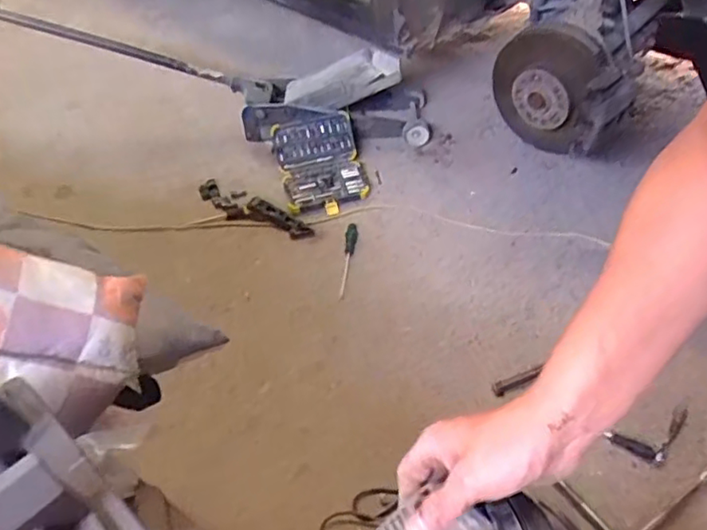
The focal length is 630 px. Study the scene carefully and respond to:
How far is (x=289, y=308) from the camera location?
162.3 cm

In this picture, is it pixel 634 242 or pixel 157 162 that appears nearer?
pixel 634 242

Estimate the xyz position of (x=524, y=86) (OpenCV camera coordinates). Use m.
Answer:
(0.411, -0.431, 1.512)

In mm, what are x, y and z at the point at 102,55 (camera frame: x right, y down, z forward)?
(-884, -738, 2193)

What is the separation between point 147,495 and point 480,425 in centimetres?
44.0

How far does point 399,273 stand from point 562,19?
729 millimetres

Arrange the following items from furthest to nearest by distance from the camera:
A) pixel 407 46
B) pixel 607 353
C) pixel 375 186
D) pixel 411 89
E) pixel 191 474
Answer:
pixel 411 89, pixel 375 186, pixel 407 46, pixel 191 474, pixel 607 353

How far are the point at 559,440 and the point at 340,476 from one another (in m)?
1.00

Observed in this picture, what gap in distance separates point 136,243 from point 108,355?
1188 mm

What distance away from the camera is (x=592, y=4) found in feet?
4.72

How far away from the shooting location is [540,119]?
1537mm

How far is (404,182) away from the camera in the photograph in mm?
1911

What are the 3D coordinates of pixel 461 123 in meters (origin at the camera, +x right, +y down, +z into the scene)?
(0.358, -0.469, 2.073)

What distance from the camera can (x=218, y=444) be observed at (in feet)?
4.51

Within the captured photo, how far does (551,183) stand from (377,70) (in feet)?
2.05

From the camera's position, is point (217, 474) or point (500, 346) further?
point (500, 346)

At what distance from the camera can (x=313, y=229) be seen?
1801mm

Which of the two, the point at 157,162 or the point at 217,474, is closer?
the point at 217,474

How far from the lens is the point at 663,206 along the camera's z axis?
41.6 cm

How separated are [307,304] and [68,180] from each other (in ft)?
3.30

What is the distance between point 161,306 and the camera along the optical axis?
0.95 m

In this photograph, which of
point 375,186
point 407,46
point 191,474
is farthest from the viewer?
point 375,186

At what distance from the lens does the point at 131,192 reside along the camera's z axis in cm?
197.8
